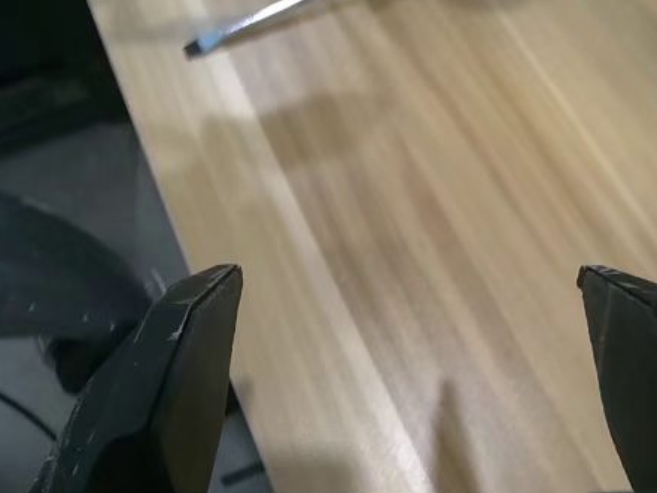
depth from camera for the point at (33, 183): around 959 millimeters
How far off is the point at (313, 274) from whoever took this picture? around 246 millimeters
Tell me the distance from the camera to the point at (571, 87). around 282 millimeters
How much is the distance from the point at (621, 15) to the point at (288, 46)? around 174 millimeters
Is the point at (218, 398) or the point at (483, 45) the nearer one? the point at (218, 398)
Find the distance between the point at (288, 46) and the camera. around 294 millimeters
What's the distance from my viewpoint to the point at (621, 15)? around 299 millimeters
